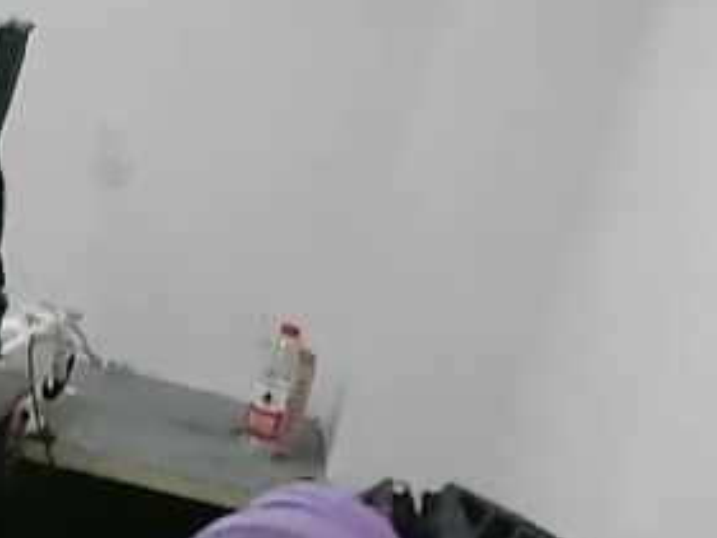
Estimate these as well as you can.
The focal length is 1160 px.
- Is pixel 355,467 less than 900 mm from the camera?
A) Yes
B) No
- B) No
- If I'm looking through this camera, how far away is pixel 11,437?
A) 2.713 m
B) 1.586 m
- B) 1.586 m
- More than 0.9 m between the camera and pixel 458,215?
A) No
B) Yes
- B) Yes
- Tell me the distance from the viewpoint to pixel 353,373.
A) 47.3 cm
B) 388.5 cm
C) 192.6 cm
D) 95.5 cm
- C) 192.6 cm
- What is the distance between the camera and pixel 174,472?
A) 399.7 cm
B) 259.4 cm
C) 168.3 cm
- C) 168.3 cm
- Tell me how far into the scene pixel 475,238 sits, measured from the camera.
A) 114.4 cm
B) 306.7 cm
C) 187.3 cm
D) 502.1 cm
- C) 187.3 cm
